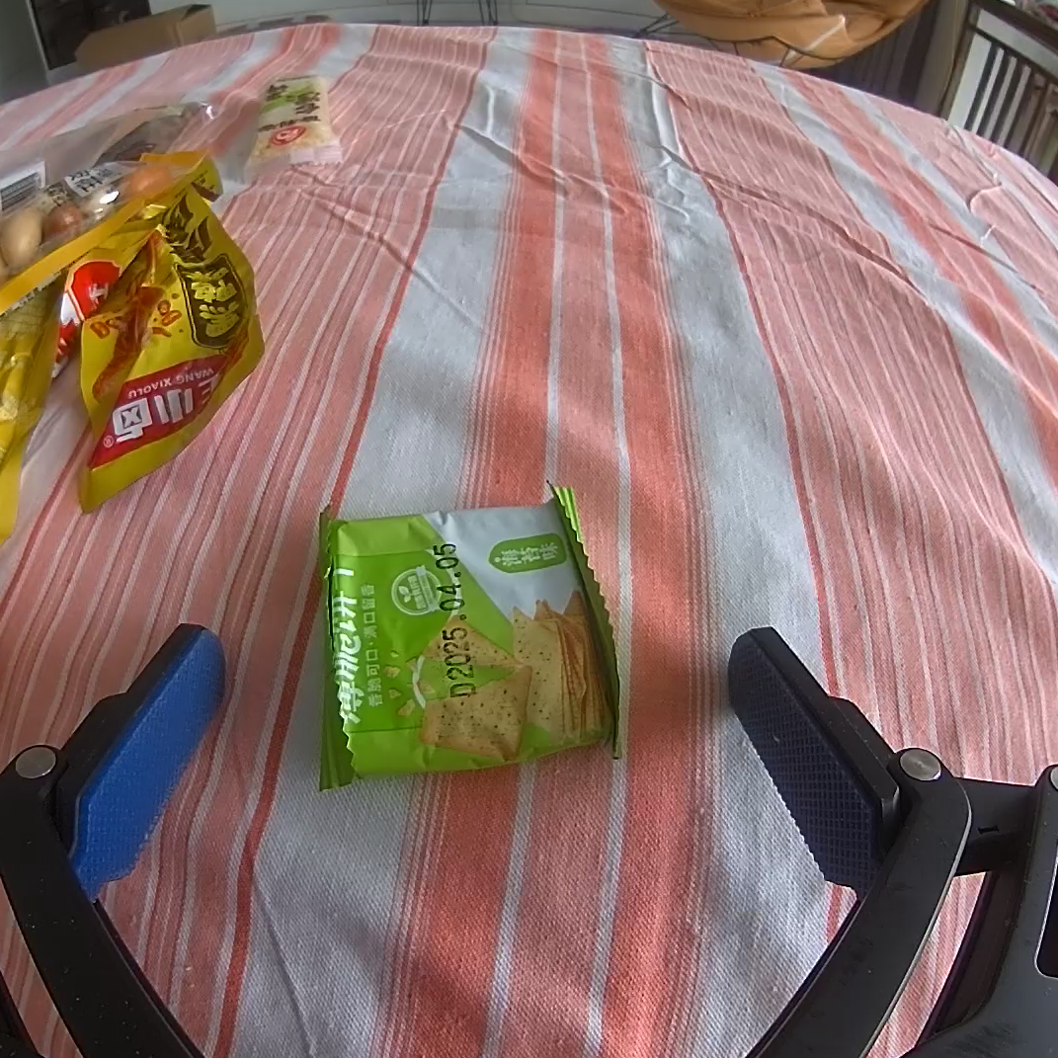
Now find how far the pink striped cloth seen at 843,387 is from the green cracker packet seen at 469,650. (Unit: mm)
134 millimetres
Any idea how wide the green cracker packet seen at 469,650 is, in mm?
51 millimetres
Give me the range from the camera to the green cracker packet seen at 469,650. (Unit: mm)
105 millimetres
